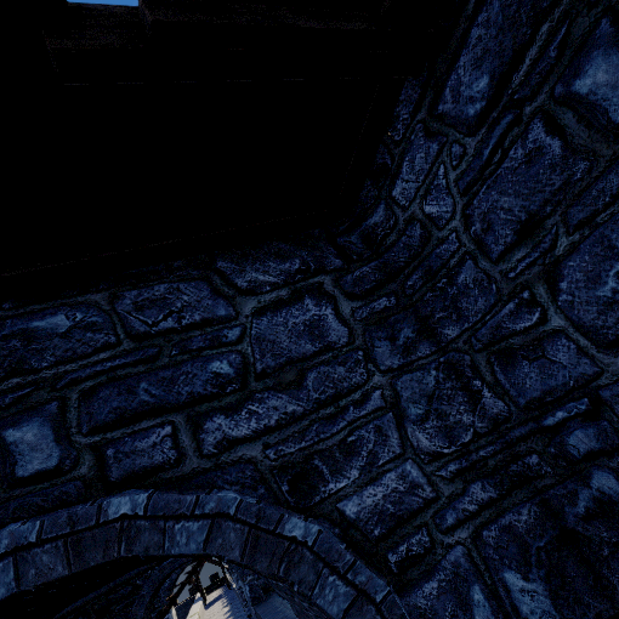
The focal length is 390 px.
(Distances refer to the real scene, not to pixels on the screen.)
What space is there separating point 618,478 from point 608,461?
103 mm

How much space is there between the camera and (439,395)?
9.60ft

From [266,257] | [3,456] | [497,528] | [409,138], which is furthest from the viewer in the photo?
[266,257]

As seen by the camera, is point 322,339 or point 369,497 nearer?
point 369,497

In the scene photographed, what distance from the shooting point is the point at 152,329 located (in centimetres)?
280

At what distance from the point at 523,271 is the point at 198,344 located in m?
2.22

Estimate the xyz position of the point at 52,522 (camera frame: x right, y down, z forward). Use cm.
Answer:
(-127, 106, 206)

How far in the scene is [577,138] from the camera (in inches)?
72.5

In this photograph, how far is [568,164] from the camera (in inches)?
75.3

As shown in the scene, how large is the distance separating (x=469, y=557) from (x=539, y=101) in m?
2.72

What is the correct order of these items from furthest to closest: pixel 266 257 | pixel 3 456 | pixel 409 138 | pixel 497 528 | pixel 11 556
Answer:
pixel 266 257
pixel 409 138
pixel 497 528
pixel 3 456
pixel 11 556

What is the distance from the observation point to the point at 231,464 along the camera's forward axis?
8.00ft

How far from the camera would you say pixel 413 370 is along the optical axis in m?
3.03

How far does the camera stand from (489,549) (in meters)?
2.45

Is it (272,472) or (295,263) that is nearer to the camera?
(272,472)

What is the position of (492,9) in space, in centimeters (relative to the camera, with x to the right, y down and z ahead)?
(100, -164, 203)

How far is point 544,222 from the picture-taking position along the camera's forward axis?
6.94 feet

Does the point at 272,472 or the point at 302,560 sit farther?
the point at 272,472

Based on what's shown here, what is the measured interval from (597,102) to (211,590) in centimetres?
7159

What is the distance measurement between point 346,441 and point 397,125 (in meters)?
2.37

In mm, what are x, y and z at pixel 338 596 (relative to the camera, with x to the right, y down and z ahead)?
(162, 1545, 2101)

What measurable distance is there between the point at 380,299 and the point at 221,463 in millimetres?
1761

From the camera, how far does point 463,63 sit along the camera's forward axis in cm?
229
